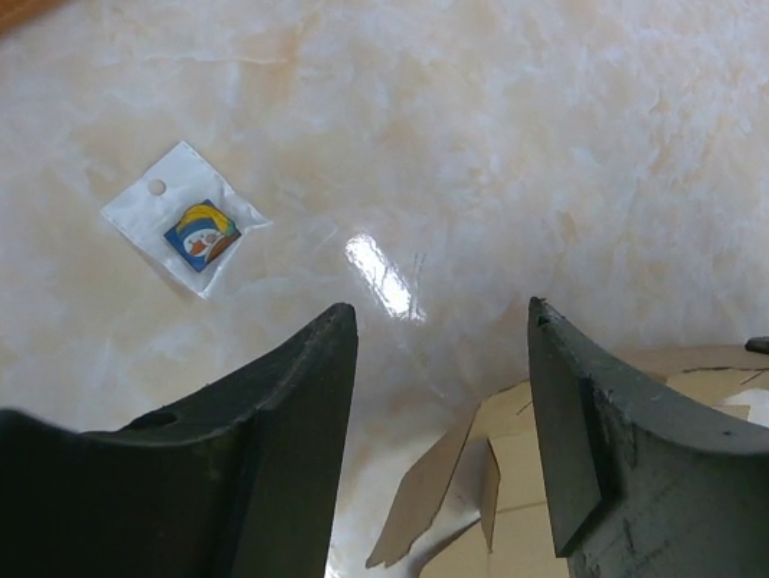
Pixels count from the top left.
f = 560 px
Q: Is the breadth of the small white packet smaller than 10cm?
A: Yep.
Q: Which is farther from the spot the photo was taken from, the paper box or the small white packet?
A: In this photo, of the paper box and the small white packet, the more distant one is the paper box.
